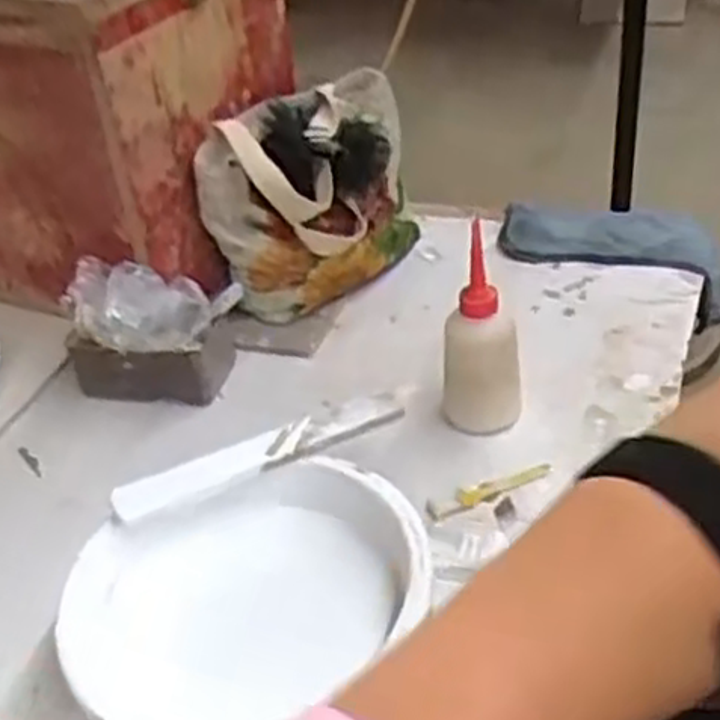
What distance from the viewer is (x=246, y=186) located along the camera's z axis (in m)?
0.91

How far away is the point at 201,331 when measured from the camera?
0.88 m

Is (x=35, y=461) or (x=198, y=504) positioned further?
(x=35, y=461)

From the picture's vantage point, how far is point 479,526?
0.76 metres

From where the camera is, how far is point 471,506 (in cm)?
76.7

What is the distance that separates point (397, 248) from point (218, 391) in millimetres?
259

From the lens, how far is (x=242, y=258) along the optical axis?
94.6cm

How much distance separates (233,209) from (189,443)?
20.8 cm

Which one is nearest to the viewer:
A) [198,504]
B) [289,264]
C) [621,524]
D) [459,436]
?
[621,524]

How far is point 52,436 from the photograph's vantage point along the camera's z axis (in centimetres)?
88.2

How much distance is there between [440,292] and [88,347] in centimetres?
33.5

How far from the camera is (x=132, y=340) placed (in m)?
0.84

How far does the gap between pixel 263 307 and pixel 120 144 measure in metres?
0.20

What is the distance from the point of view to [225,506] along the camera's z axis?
0.68m

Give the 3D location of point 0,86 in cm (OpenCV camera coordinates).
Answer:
(-29.0, -21.9, 88.2)

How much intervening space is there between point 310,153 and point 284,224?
6.7 cm

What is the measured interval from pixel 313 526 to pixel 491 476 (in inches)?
7.54

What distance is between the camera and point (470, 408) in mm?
825

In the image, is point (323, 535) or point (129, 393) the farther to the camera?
point (129, 393)

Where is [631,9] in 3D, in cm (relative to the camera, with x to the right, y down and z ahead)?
(38.2, -48.8, 148.2)

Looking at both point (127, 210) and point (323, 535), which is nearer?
point (323, 535)

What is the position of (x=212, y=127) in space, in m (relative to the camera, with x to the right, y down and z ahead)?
(-0.126, -0.198, 0.923)

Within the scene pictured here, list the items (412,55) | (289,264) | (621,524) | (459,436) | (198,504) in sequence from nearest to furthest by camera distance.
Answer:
(621,524), (198,504), (459,436), (289,264), (412,55)
